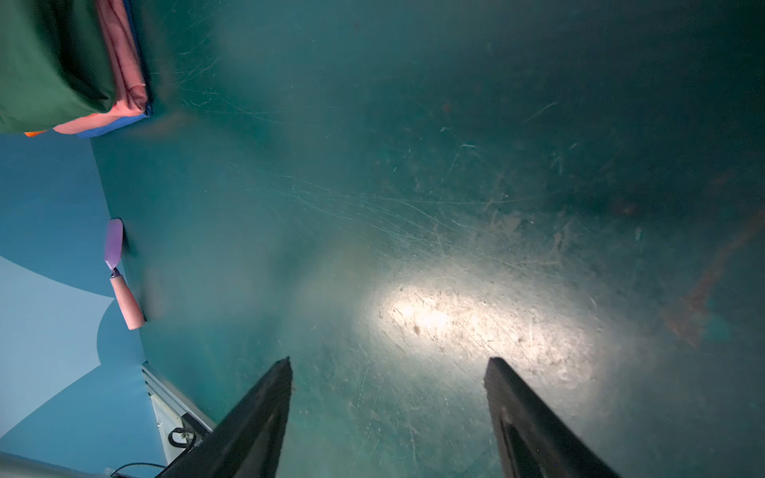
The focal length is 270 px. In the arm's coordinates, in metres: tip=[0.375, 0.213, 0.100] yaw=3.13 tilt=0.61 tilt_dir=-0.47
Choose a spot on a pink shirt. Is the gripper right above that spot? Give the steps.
Pink shirt: pixel (124, 62)
Spot straight below the gripper: (453, 287)
Offset right in the image ≈ -0.378 m
Offset up in the image ≈ 0.176 m
Image right, in the arm's axes = (cos(yaw), sin(yaw)) = (cos(3.13), sin(3.13)) = (-1.000, 0.012)
Image up, in the arm's axes = (-sin(yaw), cos(yaw)) = (-0.012, -1.000)
Move = offset right × image right + offset up × image up = -0.378 × (-1.000, 0.012) + 0.176 × (-0.012, -1.000) = (0.376, -0.181) m
Goal = tip + move = (0.375, 0.213) + (0.376, -0.181) = (0.751, 0.032) m
Distance to move = √(0.376² + (-0.181)²) = 0.417 m
Lined up (within 0.02 m)? 0.417 ≥ 0.02, so no
